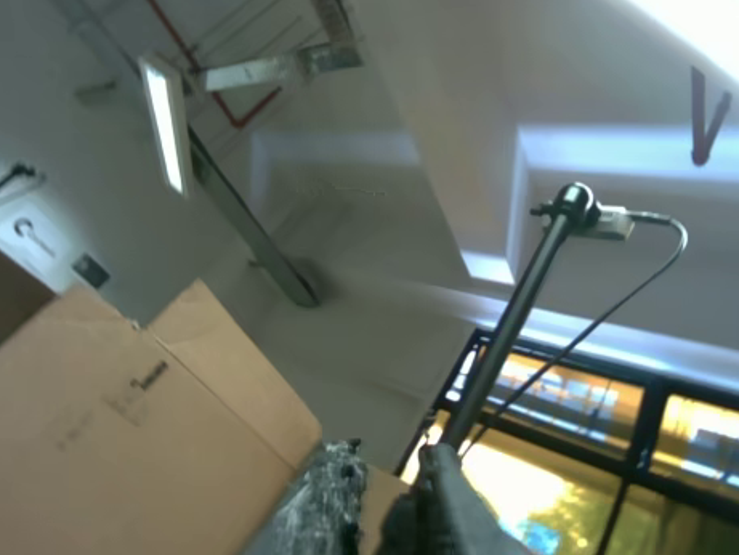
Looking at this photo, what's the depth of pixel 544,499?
308.1 cm
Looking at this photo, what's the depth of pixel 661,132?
231.8 cm
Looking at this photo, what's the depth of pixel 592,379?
331.7 cm
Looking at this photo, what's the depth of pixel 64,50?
376.1 cm
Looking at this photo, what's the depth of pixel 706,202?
249.7 cm
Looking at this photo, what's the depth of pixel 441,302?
385.3 cm
